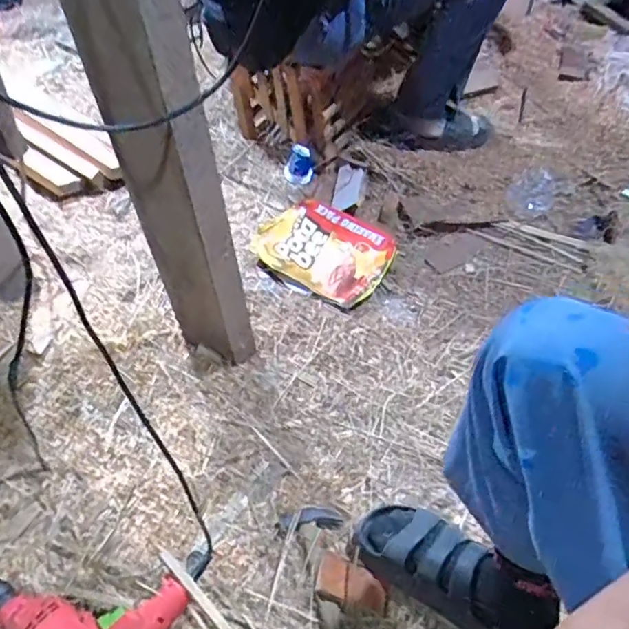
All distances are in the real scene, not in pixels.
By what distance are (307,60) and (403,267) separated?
503 millimetres

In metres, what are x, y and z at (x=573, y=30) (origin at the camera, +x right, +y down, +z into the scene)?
(0.724, -0.793, 1.536)

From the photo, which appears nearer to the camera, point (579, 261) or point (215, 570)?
point (215, 570)

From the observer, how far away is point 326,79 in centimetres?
127.0

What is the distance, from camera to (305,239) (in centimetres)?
120.8

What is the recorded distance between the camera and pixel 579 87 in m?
1.47

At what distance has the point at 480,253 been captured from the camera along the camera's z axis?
1.19m

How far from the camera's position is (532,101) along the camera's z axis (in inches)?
58.43

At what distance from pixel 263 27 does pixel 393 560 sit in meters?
1.04

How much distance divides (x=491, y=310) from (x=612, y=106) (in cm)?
71.9

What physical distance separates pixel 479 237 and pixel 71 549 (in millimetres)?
978

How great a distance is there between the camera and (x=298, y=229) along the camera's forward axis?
4.022 ft

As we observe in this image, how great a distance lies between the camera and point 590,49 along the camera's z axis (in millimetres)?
1483

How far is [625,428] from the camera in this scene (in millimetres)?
349

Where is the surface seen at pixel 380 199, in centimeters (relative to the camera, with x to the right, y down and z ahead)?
(15.4, -26.9, 129.0)

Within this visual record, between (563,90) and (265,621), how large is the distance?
57.48 inches

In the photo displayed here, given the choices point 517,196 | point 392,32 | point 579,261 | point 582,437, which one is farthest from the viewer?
point 392,32

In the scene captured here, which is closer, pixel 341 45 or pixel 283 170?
pixel 341 45

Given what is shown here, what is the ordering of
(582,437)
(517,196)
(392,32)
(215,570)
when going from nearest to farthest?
(582,437) < (215,570) < (517,196) < (392,32)

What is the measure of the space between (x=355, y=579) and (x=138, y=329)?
566mm

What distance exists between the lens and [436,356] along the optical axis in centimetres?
100.7

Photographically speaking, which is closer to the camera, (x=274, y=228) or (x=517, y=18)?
(x=274, y=228)

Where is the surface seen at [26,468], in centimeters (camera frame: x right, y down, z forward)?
(-43.2, 23.1, 82.4)
